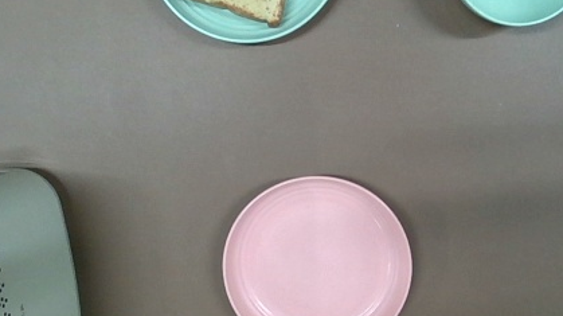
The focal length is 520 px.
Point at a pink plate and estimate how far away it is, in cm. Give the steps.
Pixel: (316, 257)
Edges: (223, 266), (411, 266)
Size in pixels = 411 - 223 = 188 px
Physical size ~ 20.0 cm
Depth = focal length * physical size / size in pixels = 520 * 20.0 / 188 = 55.3 cm
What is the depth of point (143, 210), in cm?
56.4
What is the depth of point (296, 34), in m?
0.540
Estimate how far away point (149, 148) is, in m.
0.555
